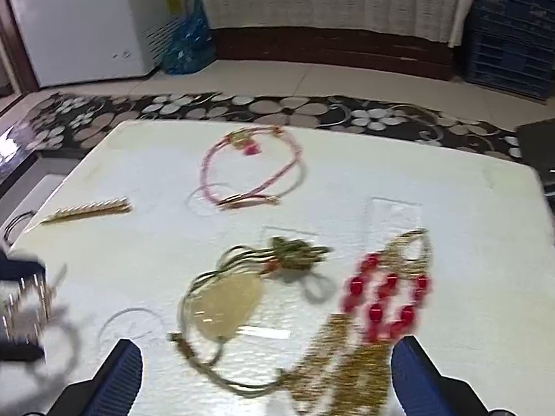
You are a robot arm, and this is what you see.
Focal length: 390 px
Query: How long is the pale oval pendant in actual size in inches?
Result: 1.5 in
